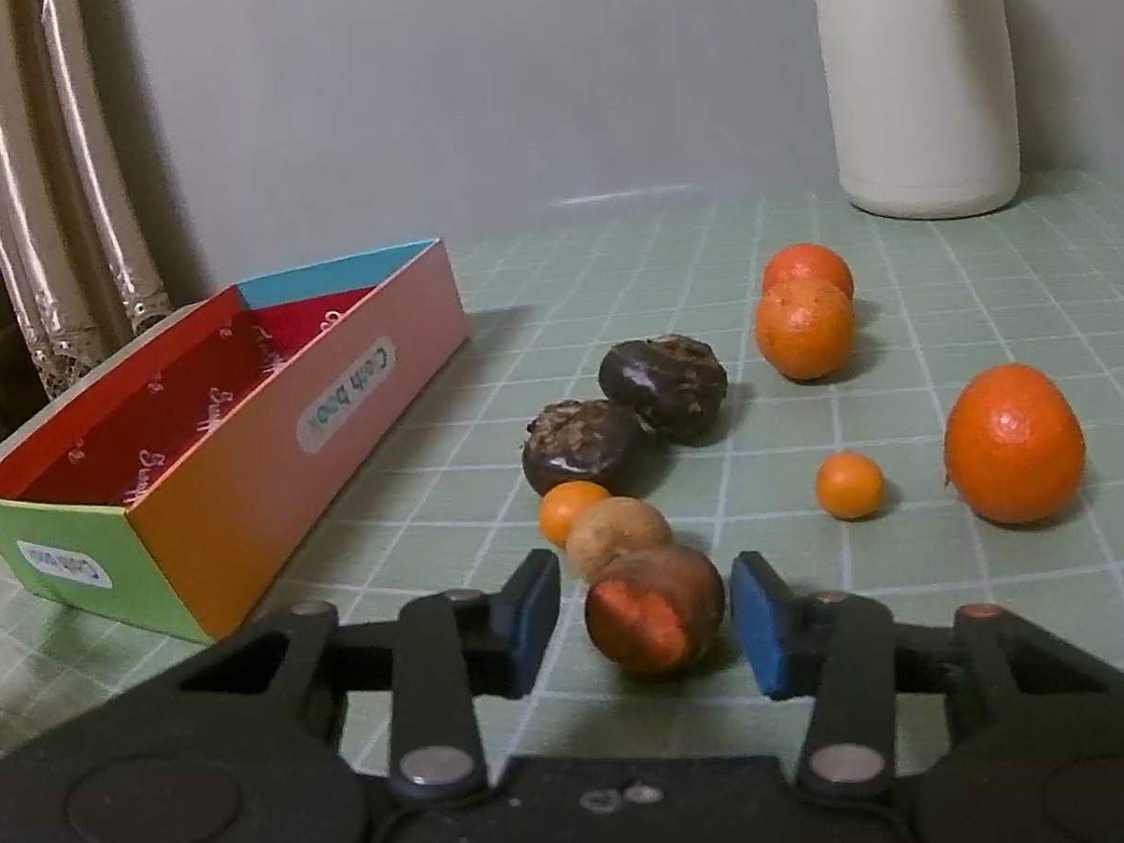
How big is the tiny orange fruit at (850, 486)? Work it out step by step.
Actual size ≈ 2.0 cm
Opposite edges: (850, 452), (850, 520)
Apparent size = 520 - 452 = 68 px
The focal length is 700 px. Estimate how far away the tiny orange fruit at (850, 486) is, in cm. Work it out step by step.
Distance from the camera = focal length * actual size / apparent size = 700 * 2.0 / 68 = 20.6 cm
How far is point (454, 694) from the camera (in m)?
0.069
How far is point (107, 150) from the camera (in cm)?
61.5
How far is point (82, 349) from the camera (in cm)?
65.0
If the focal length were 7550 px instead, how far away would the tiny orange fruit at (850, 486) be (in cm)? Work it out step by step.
Distance from the camera = focal length * actual size / apparent size = 7550 * 2.0 / 68 = 222.1 cm
